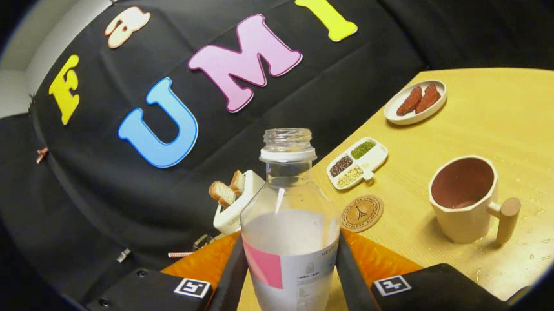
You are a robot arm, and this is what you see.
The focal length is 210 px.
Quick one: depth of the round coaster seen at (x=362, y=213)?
35.5 centimeters.
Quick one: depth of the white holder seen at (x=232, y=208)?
42.4 centimeters.
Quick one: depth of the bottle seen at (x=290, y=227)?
10.8 centimeters.
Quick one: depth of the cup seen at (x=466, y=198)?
19.3 centimeters.
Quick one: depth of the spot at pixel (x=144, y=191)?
72.1 centimeters.
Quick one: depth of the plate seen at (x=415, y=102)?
52.7 centimeters.
